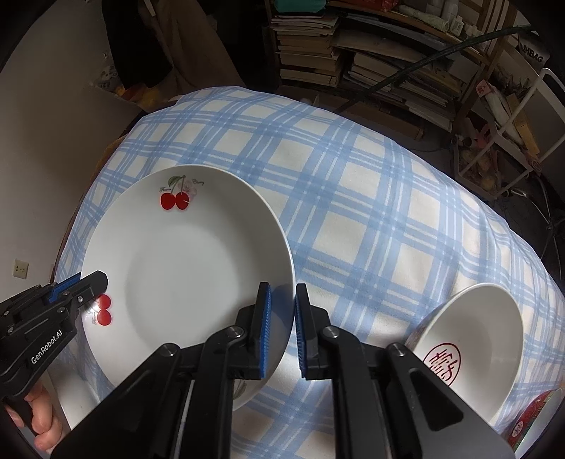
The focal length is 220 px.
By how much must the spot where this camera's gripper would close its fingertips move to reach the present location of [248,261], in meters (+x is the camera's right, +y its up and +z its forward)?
(-0.024, 0.018, 0.015)

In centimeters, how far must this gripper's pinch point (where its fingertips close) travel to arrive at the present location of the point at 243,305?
3.0

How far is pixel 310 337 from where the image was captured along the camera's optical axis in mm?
76

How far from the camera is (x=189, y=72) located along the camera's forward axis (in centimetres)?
57.3

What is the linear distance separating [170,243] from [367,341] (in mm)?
163

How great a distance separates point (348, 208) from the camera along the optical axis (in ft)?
0.482

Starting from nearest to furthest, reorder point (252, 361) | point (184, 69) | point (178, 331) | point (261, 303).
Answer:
1. point (252, 361)
2. point (261, 303)
3. point (178, 331)
4. point (184, 69)

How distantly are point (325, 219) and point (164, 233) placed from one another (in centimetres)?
12.8

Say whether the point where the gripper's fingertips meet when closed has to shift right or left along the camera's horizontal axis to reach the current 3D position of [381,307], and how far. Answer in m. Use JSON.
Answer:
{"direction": "right", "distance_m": 0.064}

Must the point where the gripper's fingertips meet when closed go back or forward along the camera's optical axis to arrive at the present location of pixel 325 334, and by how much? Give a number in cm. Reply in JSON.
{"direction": "back", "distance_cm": 5.3}

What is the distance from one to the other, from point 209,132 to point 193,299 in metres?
0.154

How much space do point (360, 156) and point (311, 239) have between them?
8.5 centimetres

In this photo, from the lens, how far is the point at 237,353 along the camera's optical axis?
0.229 ft

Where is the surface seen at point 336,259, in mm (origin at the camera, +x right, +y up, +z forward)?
(35, -16, 138)

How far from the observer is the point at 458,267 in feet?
0.415

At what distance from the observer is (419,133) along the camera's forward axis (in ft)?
1.977

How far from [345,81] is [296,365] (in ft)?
2.588

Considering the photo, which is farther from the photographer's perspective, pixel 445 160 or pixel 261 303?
pixel 445 160

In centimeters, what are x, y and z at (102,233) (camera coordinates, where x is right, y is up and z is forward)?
(-15.9, 0.1, 14.4)

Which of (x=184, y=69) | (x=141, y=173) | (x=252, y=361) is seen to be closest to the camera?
(x=252, y=361)

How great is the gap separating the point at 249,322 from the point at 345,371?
1.88 inches

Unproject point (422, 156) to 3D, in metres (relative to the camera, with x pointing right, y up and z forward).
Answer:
(0.490, 0.272, 0.612)

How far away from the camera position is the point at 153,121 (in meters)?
0.228

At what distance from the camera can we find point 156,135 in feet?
0.697

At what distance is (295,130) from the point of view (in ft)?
0.585

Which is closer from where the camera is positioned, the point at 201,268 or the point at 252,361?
the point at 252,361
